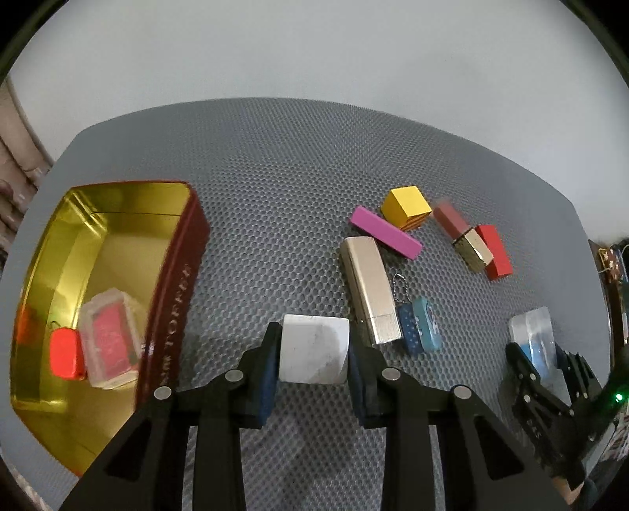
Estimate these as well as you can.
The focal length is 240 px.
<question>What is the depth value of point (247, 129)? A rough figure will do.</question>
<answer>Somewhere near 29 cm.</answer>
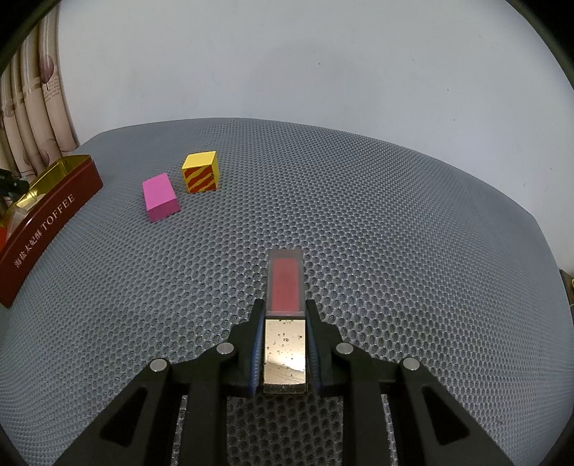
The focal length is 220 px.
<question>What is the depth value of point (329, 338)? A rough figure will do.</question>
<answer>Somewhere near 9 cm.</answer>
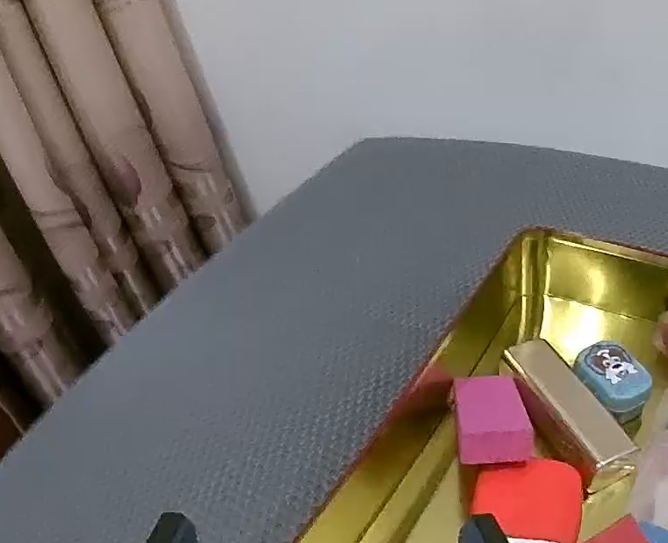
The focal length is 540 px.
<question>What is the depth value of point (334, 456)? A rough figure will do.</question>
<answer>Somewhere near 26 cm.</answer>
